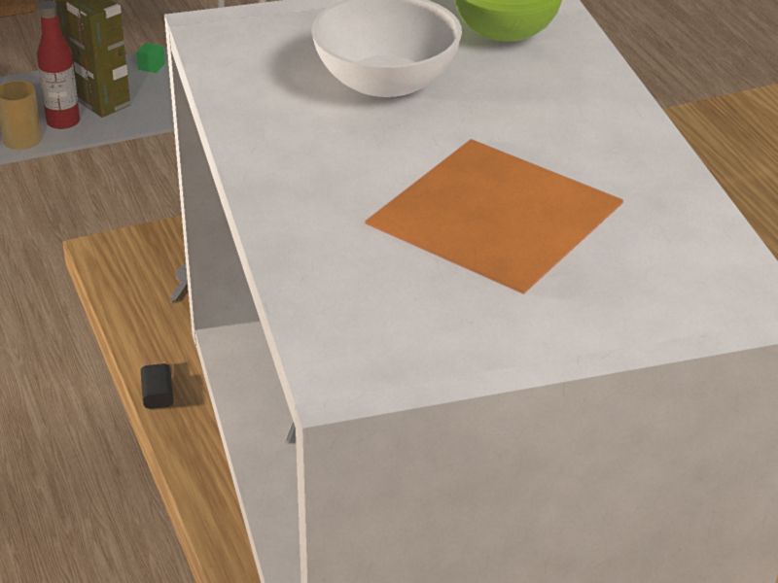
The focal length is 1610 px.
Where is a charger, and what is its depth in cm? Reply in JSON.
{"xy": [157, 385], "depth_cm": 121.2}
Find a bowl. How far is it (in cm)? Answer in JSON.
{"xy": [386, 44], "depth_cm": 106.1}
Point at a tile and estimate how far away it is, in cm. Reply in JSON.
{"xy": [495, 215], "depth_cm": 92.1}
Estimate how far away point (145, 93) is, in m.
2.96
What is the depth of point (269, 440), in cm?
116.4
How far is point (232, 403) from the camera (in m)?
1.20
